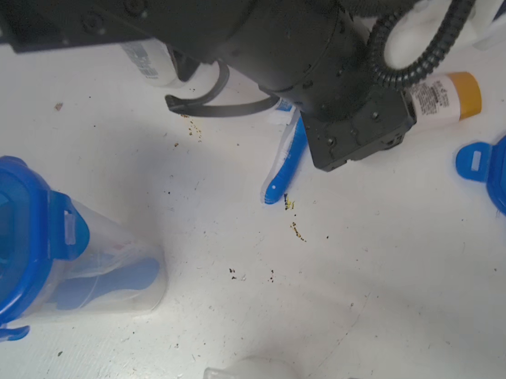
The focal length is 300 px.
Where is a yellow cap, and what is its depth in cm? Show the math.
Position in the image: (464, 81)
Edges: (461, 72), (473, 115)
Size in pixels = √((473 - 461)² + (115 - 72)²) = 45 px
True size ≈ 3.6 cm
Depth = focal length · true size / size in pixels = 300 · 3.6 / 45 = 24.0 cm
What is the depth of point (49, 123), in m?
0.346
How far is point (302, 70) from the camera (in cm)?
15.7
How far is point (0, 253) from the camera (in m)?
0.145
